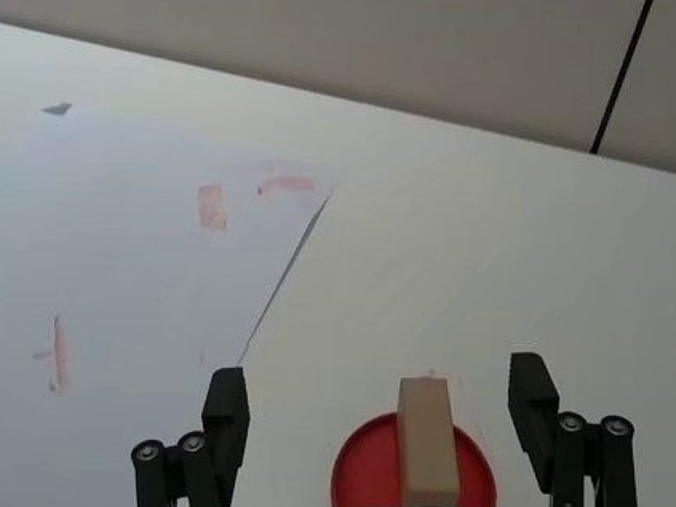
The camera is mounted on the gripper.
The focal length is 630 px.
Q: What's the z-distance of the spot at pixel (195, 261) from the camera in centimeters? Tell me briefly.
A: Close to 33.7 cm.
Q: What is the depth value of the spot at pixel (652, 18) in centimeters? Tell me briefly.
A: Roughly 35.5 cm from the viewpoint.
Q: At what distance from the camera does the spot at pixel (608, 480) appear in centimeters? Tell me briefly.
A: It's roughly 14.1 cm from the lens.
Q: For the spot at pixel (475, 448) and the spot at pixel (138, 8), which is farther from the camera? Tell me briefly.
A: The spot at pixel (138, 8) sits farther back.
